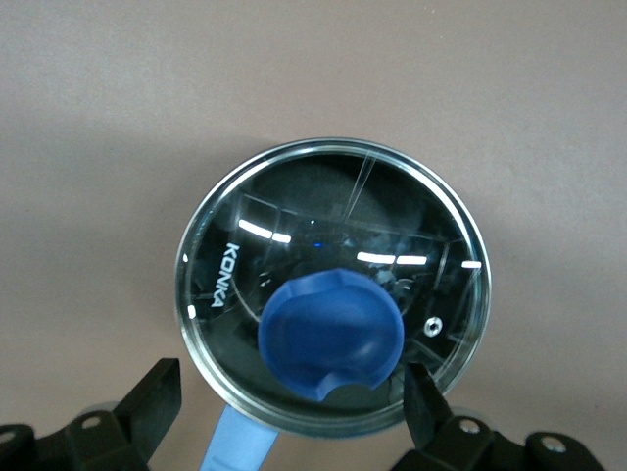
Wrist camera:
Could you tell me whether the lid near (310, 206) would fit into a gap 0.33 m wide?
Yes.
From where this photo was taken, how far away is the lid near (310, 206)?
Roughly 0.247 m.
